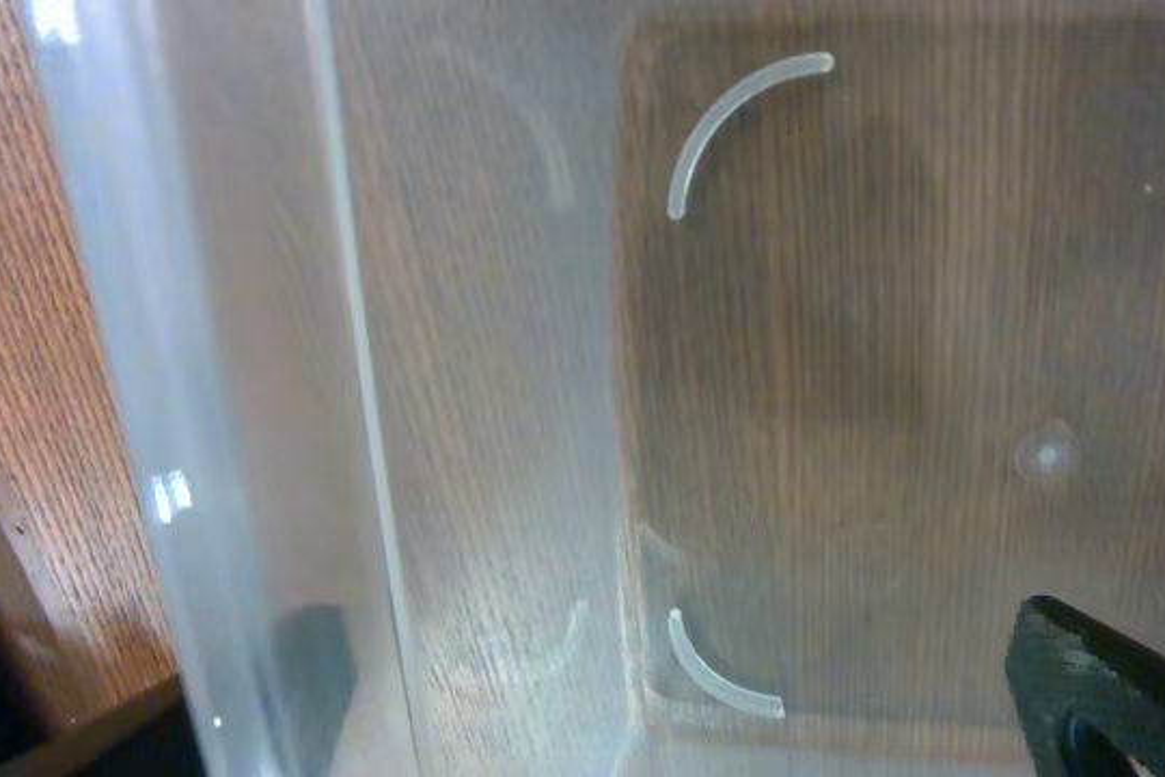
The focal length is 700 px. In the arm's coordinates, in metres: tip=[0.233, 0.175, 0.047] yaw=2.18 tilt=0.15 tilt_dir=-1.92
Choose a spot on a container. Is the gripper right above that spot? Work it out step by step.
Container: at (898, 324)
Where the gripper would land: (704, 457)
Offset right in the image: about 0.038 m
Offset up in the image: about 0.031 m
Image right, in the arm's axes = (cos(yaw), sin(yaw)) = (cos(2.18), sin(2.18)) = (-0.572, 0.820)
Image up, in the arm's axes = (-sin(yaw), cos(yaw)) = (-0.820, -0.572)
Move = offset right * image right + offset up * image up = 0.038 * (-0.572, 0.820) + 0.031 * (-0.820, -0.572) = (-0.047, 0.013) m
New position = tip + move = (0.233, 0.175) + (-0.047, 0.013) = (0.186, 0.188) m
Distance to move = sqrt((-0.047)^2 + 0.013^2) = 0.049 m
Lined up (within 0.02 m)? 0.049 >= 0.02, so no
